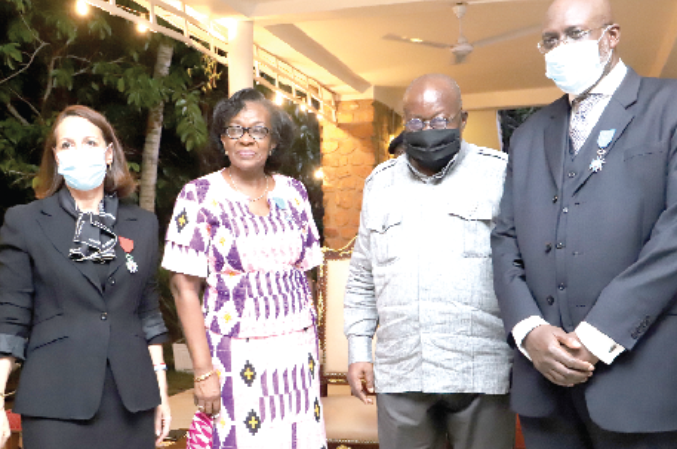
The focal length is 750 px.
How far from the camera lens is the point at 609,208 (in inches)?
62.4

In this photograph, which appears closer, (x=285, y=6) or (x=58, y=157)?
(x=58, y=157)

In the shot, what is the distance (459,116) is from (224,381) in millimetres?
989

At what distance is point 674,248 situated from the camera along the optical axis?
1505mm

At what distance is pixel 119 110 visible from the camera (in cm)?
784

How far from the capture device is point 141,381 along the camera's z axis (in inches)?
71.4

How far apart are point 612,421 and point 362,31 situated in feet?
23.1

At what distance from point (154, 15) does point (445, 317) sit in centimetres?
465

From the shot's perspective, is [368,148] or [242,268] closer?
[242,268]

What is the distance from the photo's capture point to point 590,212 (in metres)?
1.61

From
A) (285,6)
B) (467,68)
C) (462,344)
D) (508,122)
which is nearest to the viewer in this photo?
(462,344)

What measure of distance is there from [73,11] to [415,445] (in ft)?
21.0

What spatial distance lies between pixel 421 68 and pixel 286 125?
7681 millimetres

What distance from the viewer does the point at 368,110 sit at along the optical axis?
10.6 meters

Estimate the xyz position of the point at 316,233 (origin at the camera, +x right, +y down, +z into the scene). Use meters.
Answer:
(-0.07, 0.03, 2.34)

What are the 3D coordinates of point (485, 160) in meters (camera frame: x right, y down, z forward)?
(0.41, -0.18, 2.10)

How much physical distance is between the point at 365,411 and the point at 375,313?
2.95ft

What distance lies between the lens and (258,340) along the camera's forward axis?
2.10 metres

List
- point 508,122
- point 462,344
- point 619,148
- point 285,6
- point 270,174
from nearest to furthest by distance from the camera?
point 619,148, point 462,344, point 270,174, point 285,6, point 508,122

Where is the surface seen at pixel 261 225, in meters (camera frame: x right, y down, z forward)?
(-0.22, 0.00, 2.15)

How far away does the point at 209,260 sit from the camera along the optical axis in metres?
2.12

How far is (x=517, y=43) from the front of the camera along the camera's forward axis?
8.60m

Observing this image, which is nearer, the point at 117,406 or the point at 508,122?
the point at 117,406
